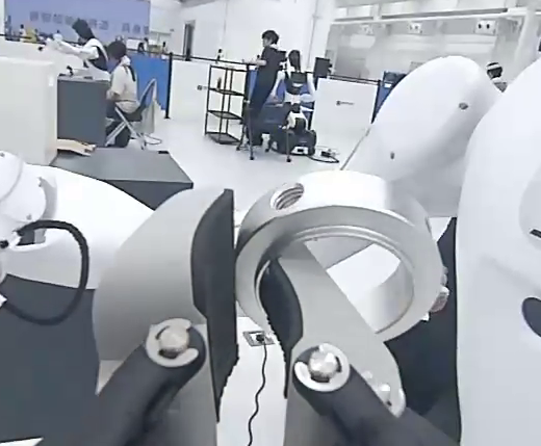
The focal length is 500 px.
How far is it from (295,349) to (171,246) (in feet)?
0.10

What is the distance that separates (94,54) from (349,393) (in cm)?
495.0

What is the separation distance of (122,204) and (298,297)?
45.0 centimetres

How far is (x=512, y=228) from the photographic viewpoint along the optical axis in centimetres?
27.1

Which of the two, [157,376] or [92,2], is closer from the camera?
[157,376]

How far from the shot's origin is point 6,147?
1109mm

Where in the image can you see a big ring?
[338, 248]

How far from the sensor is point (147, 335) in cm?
8.7

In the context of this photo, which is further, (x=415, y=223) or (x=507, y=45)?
(x=507, y=45)

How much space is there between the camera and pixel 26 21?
6.47 meters

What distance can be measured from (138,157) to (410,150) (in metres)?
1.12

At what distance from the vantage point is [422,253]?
125 millimetres

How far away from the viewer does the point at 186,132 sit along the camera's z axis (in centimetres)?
652.0

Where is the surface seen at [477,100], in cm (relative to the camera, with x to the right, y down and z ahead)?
(16.5, -9.8, 40.5)

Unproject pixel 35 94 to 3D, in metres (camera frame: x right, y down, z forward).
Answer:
(-0.534, -0.294, 1.111)

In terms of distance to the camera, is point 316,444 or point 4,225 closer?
point 316,444

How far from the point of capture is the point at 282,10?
23.284 ft

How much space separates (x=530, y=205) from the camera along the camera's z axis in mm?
262
